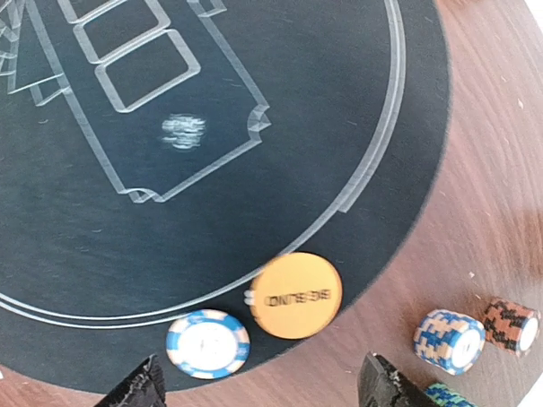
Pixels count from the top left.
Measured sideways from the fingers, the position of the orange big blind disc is 17 millimetres to the right.
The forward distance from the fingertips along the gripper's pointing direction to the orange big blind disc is 64 millimetres.
